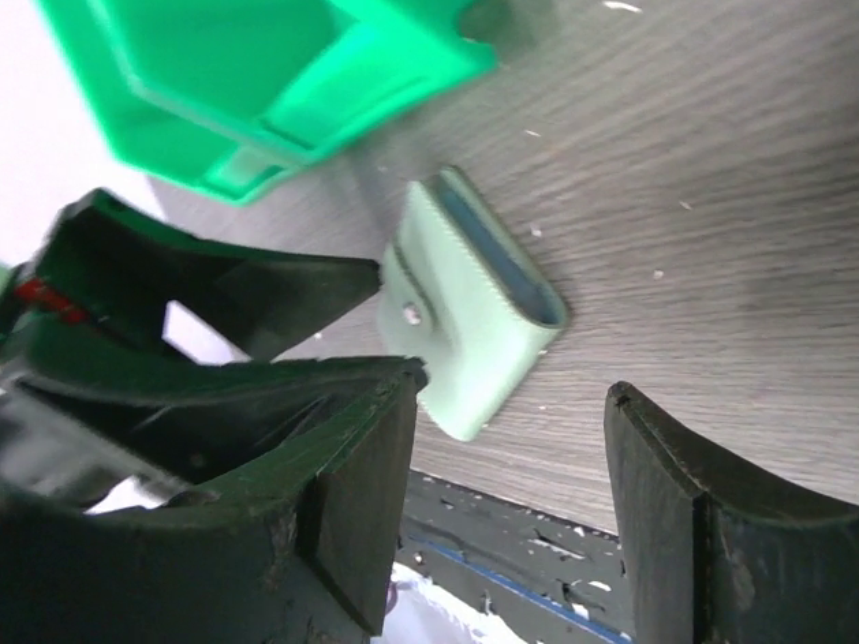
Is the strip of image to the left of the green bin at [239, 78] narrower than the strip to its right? Yes
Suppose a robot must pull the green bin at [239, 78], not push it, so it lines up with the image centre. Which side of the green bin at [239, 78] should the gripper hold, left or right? Right
